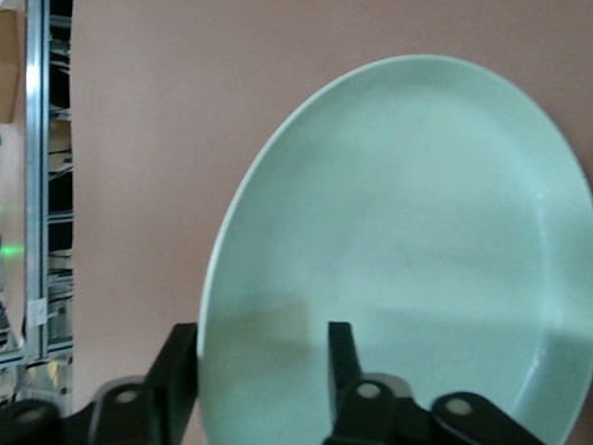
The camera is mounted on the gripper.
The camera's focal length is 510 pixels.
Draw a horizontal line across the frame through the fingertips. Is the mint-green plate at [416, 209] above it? Yes.
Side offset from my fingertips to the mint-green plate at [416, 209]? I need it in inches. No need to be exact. 2 in to the right to line up with the mint-green plate at [416, 209].
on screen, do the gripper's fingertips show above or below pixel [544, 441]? In the image, the gripper's fingertips are above pixel [544, 441].
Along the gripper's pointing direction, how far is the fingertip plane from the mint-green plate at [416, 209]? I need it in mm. 33 mm or so.
